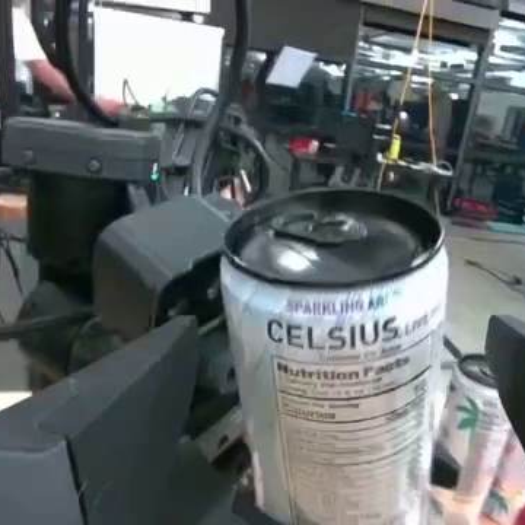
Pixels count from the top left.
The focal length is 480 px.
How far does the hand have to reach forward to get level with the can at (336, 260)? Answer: 16 mm
